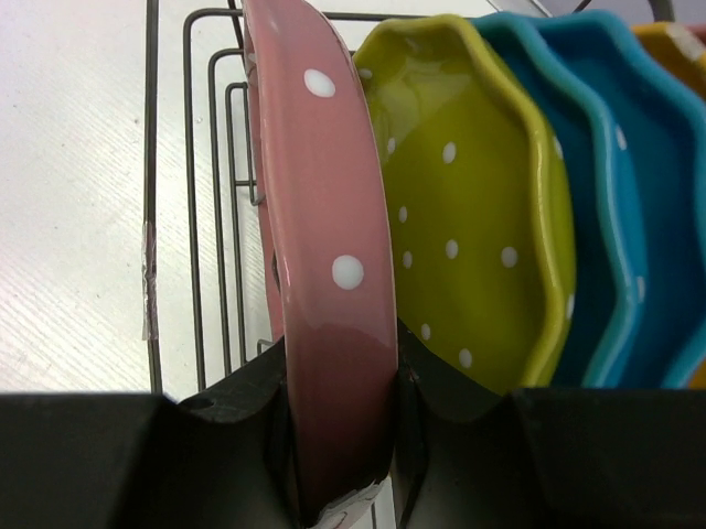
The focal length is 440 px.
What is the Euclidean distance between the teal blue plate at column 601, row 200 and the orange plate at column 675, row 44? Report lengths in centimeters.
8.5 cm
i need the depth for the pink polka-dot plate at column 327, row 220
Report lengths in centimeters.
8.6 cm
Need depth of the orange plate at column 675, row 44 from the camera. Report lengths in centimeters.
15.0 cm
Check which of the teal blue plate at column 601, row 200 and the dish rack at column 216, row 164 is farther from the camera.
the dish rack
What's the camera depth reading for the lime green plate at column 474, row 220? Report lengths in centimeters.
14.0 cm
